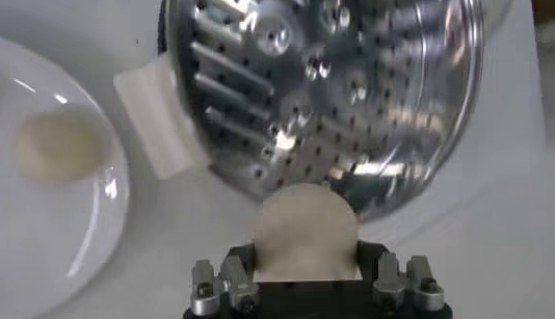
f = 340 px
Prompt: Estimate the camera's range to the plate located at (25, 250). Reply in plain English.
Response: The plate located at (25, 250) is at a depth of 40.6 cm.

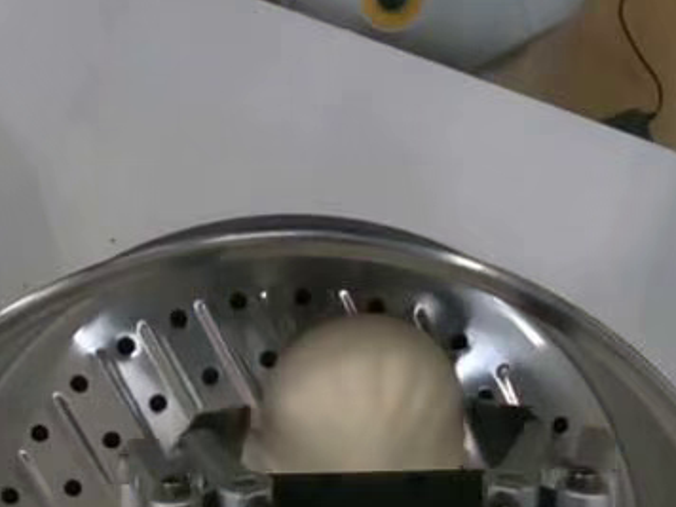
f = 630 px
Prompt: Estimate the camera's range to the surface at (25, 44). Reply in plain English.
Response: The surface at (25, 44) is at a depth of 36.3 cm.

